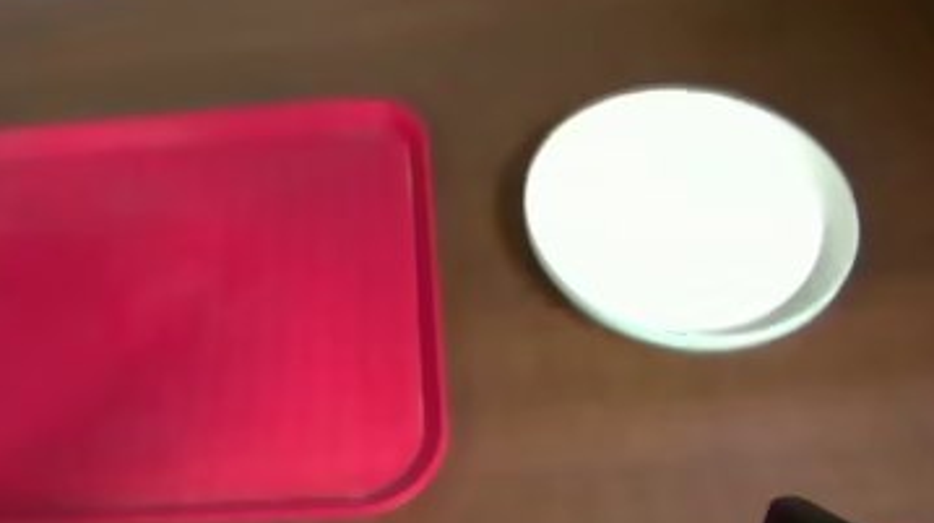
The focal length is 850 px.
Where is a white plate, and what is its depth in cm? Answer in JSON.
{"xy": [693, 206], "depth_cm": 52.8}
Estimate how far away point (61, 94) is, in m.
0.68
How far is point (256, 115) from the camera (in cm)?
61.6
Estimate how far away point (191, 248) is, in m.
0.56
